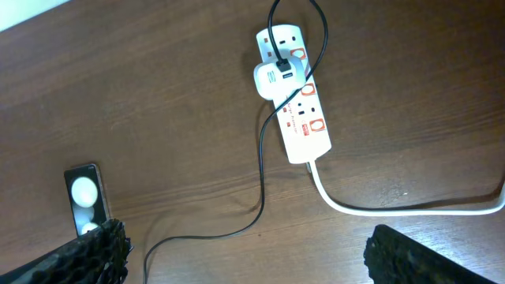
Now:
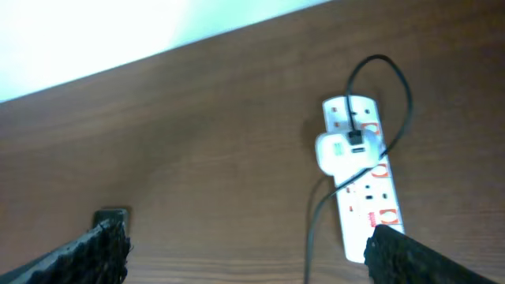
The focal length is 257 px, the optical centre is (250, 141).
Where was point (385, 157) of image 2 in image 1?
[311, 77]
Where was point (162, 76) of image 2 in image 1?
[89, 24]
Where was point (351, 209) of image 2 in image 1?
[289, 124]
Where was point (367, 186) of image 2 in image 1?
[299, 104]
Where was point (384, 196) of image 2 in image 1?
[313, 109]
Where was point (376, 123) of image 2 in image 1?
[302, 48]
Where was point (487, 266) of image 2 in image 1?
[383, 146]
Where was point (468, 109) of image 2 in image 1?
[374, 25]
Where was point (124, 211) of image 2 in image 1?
[93, 165]
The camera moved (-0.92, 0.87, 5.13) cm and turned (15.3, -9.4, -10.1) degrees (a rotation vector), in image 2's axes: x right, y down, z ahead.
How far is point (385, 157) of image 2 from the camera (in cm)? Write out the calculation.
Same point in image 1: (311, 77)
Lens distortion: small
Without the rotation = (311, 77) rotated by (-15.3, 9.4, 10.1) degrees = (360, 161)
Disparity in x = 360 - 385 = -25 px
Pixels from centre = 360 - 250 = 110 px
Depth = (focal length * move right - pixels from centre * move ahead) / disparity = (257 * (-0.92) - 110 * 5.13) / (-25) = (-236.44 - 564.3) / (-25) = -800.74 / (-25) = 32.0 cm
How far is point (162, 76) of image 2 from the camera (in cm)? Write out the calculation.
Same point in image 1: (89, 24)
Lens distortion: small
Without the rotation = (89, 24) rotated by (-15.3, 9.4, 10.1) degrees = (167, 86)
Disparity in y = 86 - 76 = 10 px
Pixels from centre = 86 - 141 = -55 px
Depth = (focal length * move down - pixels from centre * move ahead) / disparity = (257 * 0.87 - (-55) * 5.13) / 10 = (223.59 - (-282.15)) / 10 = 505.74 / 10 = 50.6 cm
